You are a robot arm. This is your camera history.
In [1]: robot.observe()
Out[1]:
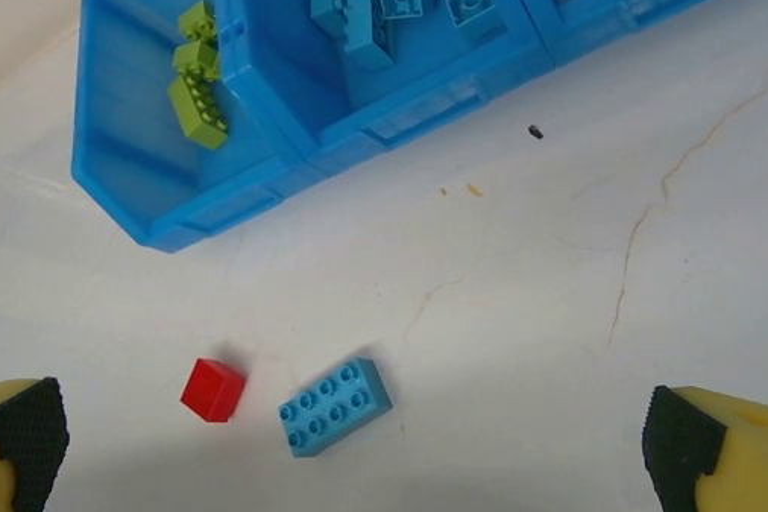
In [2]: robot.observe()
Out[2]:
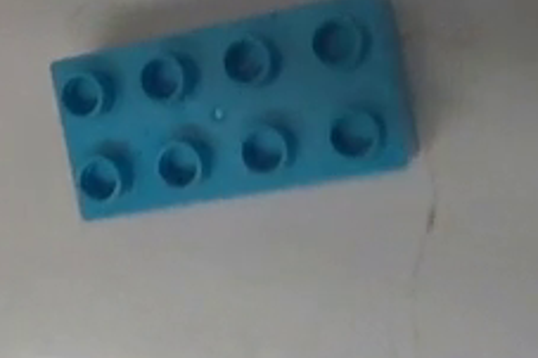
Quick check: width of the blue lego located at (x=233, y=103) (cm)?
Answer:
3.1 cm.
